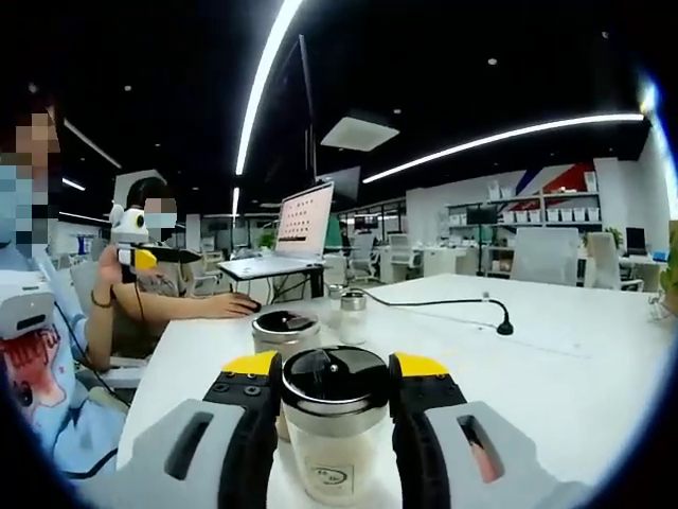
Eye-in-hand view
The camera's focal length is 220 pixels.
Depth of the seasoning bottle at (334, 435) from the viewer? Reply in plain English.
Somewhere near 7.5 centimeters.
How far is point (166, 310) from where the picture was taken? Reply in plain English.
Somewhere near 44.3 centimeters.
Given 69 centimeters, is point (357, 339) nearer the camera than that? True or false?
true
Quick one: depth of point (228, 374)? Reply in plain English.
I'd say 7.4 centimeters.
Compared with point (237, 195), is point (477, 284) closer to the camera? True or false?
true
